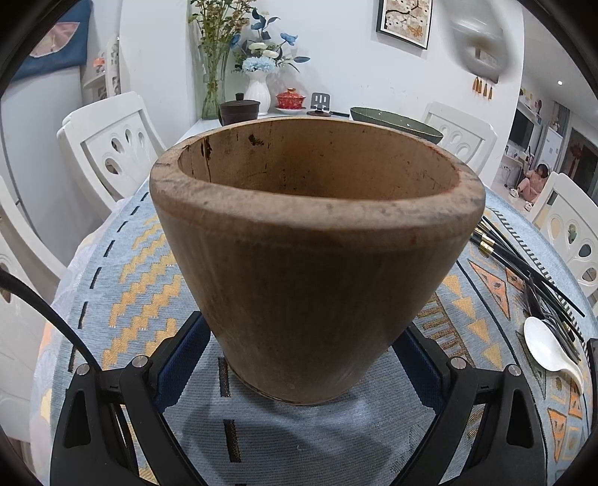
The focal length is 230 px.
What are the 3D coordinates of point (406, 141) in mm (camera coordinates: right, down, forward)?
(47, -46, 82)

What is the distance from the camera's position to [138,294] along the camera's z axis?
0.499 feet

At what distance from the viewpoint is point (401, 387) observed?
11.7 centimetres

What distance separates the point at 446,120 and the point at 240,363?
3.249 ft

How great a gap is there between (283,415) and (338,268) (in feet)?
0.373

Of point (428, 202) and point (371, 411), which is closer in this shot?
point (428, 202)

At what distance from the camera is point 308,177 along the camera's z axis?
0.373 feet

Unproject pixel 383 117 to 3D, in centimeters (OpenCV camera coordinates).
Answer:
(26.8, -40.8, 58.9)

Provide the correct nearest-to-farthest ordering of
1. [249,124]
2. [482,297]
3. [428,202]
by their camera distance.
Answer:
[428,202] < [249,124] < [482,297]

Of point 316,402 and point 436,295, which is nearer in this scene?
point 316,402

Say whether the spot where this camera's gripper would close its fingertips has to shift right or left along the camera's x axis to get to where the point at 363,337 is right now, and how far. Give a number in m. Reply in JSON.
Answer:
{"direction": "right", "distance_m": 0.018}

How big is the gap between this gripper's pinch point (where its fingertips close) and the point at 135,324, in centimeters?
11.9

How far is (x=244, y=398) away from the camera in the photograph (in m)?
0.110

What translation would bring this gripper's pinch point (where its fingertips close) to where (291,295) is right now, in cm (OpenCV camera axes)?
(-0.1, -2.6, -8.8)

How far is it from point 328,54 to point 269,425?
1046mm

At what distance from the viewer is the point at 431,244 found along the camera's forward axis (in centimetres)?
3.5

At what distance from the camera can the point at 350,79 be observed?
2.449 ft

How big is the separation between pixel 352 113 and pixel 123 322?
0.635 m

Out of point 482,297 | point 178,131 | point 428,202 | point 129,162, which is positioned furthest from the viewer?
point 178,131

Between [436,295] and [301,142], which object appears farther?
[436,295]

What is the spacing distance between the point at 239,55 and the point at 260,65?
0.117 metres

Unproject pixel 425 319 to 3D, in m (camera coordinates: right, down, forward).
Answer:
(0.103, 0.054, 0.156)

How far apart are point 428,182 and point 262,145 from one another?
0.074m

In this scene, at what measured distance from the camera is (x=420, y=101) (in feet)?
2.729

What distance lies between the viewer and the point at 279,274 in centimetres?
3.8

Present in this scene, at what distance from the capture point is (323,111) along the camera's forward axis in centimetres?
76.0

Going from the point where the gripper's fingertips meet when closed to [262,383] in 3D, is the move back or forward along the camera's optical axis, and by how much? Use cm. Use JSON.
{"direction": "back", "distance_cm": 3.9}
